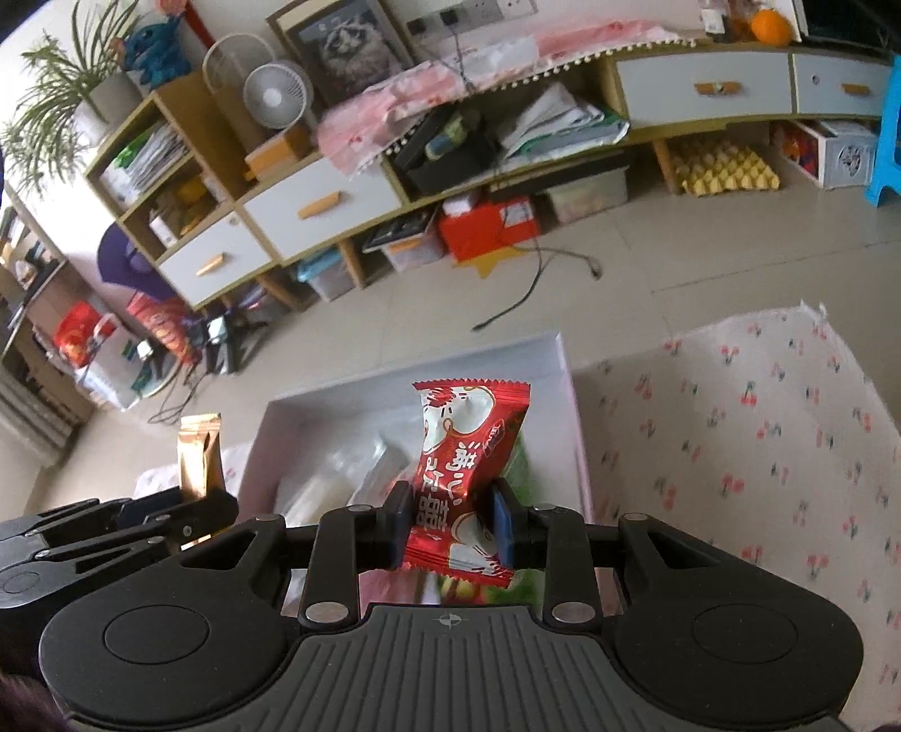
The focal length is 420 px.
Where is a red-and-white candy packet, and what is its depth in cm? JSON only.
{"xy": [468, 451], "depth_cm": 13.6}
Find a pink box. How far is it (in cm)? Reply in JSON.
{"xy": [569, 383], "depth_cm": 24.3}
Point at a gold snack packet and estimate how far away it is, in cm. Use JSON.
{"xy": [197, 456], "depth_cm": 18.6}
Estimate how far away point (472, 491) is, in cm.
13.0
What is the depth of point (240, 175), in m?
0.889
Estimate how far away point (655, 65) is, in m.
0.591
